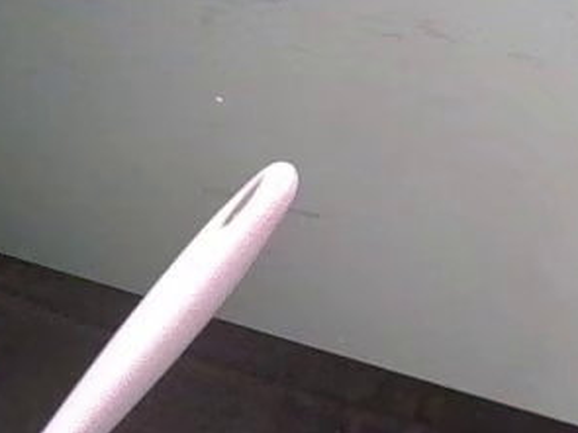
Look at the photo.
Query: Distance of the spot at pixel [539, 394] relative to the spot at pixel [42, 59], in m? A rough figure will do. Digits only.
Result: 0.59
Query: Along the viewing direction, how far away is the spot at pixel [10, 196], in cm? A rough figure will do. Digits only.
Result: 89
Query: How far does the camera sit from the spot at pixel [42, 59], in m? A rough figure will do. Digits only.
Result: 0.81
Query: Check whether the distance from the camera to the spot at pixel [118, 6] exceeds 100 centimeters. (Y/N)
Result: N
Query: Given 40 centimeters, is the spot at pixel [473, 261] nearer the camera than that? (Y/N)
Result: N
